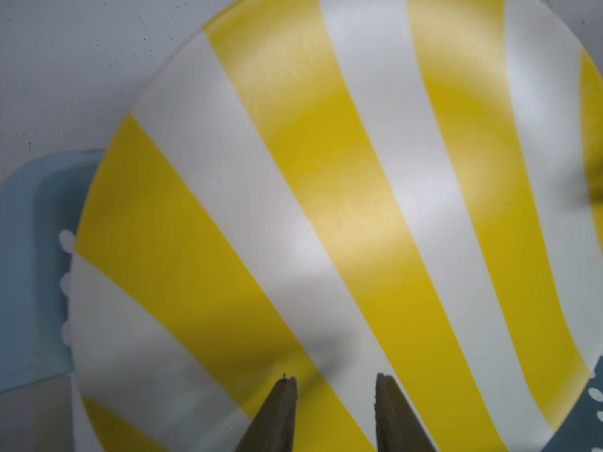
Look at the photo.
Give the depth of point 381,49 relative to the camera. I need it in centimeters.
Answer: 9.8 cm.
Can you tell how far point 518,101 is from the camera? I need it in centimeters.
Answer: 11.5 cm.
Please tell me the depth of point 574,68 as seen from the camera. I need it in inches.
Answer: 4.5 in.
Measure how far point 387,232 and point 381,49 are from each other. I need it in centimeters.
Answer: 6.8 cm.
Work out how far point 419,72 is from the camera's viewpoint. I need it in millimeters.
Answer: 103 mm.
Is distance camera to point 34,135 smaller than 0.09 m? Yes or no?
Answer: No.
